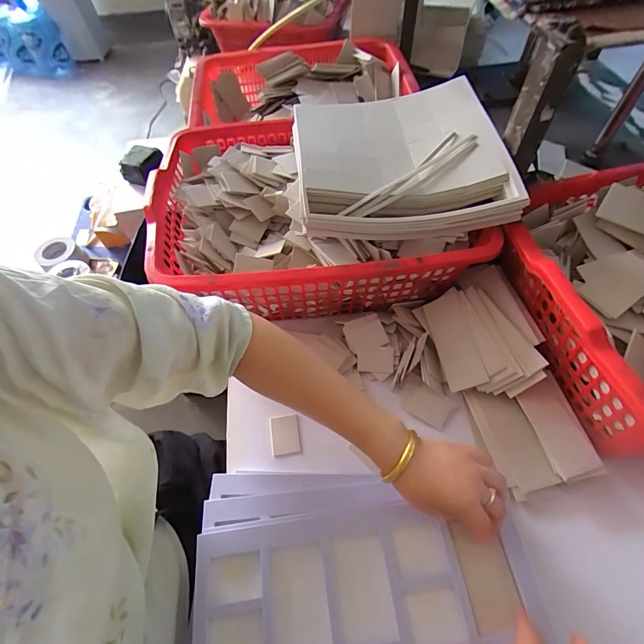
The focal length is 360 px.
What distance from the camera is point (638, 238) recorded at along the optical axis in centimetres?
49.9

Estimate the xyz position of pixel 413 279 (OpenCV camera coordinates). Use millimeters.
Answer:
(129, -59, 509)

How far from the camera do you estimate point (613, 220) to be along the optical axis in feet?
1.659

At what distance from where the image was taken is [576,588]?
1.328 feet

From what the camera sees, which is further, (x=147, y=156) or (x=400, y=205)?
(x=147, y=156)

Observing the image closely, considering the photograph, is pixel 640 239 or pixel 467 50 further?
pixel 467 50

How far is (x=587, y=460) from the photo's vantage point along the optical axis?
432mm

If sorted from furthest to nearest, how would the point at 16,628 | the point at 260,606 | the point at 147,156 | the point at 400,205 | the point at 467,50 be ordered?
the point at 147,156 > the point at 467,50 > the point at 400,205 > the point at 260,606 > the point at 16,628

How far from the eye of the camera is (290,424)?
0.511 m

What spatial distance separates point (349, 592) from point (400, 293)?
0.378 metres

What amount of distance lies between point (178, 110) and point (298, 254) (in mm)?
2412

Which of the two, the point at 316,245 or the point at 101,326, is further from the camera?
the point at 316,245

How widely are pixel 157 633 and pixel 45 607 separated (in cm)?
20.1

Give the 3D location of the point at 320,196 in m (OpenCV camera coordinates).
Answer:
(-0.002, -0.163, 0.467)

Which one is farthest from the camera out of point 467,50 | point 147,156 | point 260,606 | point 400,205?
point 147,156

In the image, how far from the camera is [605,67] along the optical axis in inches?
35.10

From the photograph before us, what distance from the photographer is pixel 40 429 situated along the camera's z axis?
0.749 feet

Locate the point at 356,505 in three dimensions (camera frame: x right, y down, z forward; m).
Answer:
(0.041, 0.214, 0.419)

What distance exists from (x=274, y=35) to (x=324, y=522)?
944mm

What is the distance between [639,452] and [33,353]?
0.603m

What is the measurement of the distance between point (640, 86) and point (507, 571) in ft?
2.279

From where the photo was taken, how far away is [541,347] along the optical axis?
19.30 inches

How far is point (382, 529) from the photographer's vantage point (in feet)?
1.308
